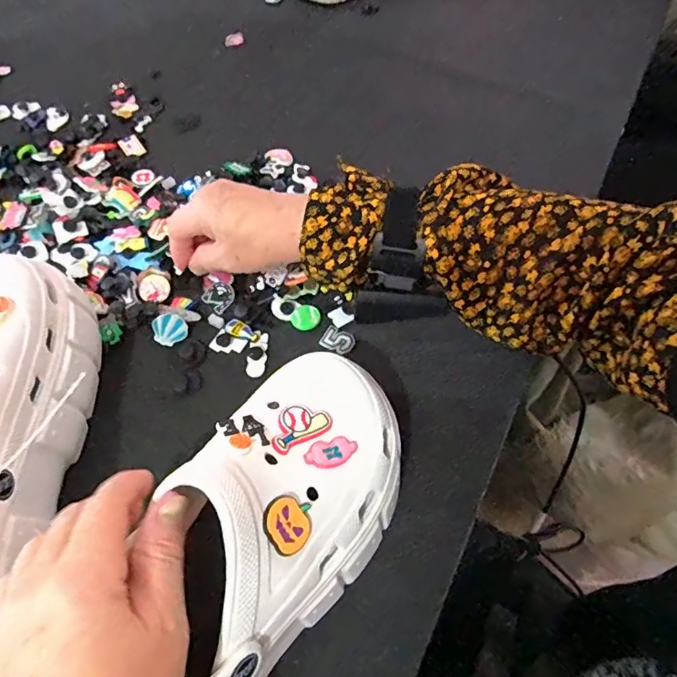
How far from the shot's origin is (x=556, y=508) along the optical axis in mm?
867

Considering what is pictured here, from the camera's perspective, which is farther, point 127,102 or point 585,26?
point 585,26

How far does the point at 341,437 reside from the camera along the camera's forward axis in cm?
26.9

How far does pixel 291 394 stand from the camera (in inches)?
11.15

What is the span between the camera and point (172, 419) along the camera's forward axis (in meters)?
0.360

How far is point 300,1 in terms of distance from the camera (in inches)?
26.83

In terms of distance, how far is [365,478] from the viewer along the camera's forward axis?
0.883 feet

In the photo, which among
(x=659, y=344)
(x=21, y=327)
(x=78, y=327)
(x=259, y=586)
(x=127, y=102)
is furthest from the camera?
(x=127, y=102)

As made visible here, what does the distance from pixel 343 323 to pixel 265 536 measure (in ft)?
0.667

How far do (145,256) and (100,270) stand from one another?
0.126 feet

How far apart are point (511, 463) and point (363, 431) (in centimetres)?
72.0

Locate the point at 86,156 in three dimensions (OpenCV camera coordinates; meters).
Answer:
(-0.254, -0.183, 0.489)

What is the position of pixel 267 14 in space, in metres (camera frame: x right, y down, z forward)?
(-0.099, -0.454, 0.679)

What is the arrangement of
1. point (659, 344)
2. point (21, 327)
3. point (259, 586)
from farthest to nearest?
point (21, 327) > point (659, 344) > point (259, 586)

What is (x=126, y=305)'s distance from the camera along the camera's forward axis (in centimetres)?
40.0

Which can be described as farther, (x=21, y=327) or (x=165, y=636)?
(x=21, y=327)

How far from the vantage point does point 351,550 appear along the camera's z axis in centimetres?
26.1

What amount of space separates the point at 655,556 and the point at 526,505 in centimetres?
23.8

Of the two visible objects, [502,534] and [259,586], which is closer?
[259,586]

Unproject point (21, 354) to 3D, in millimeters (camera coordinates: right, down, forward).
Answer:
(-188, 9, 287)

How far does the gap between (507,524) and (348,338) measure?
705mm

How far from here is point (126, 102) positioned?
54.5cm

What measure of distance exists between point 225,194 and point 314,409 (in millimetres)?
167
